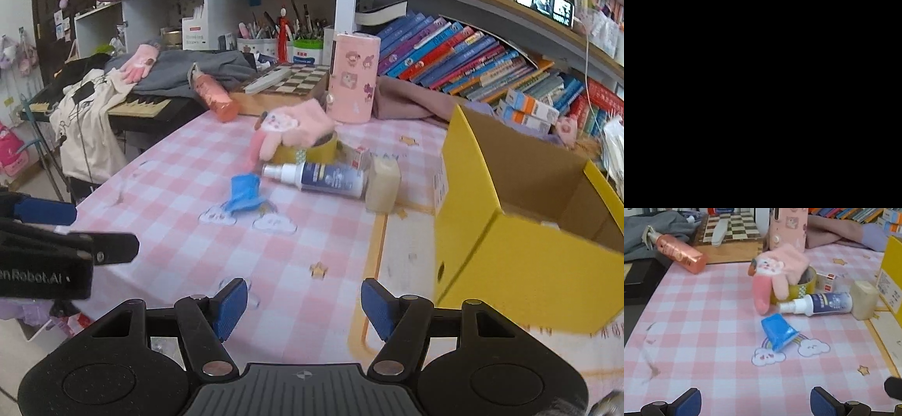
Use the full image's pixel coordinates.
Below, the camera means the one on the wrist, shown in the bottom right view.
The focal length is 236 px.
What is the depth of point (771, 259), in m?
0.368
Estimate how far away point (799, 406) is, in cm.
23.8
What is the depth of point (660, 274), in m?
0.455
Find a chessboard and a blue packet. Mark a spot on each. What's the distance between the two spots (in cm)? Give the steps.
Chessboard: pixel (730, 227), depth ~ 51.5 cm
Blue packet: pixel (779, 332), depth ~ 29.3 cm
Gap across the image ~ 26.8 cm
Depth gap = 51.5 - 29.3 = 22.2 cm
Distance = sqrt(gap across the image**2 + depth gap**2) = sqrt(26.8**2 + 22.2**2) = 34.8 cm
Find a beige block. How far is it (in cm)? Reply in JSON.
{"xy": [864, 299], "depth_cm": 32.2}
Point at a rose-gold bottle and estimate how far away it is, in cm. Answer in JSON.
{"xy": [678, 254], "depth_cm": 41.2}
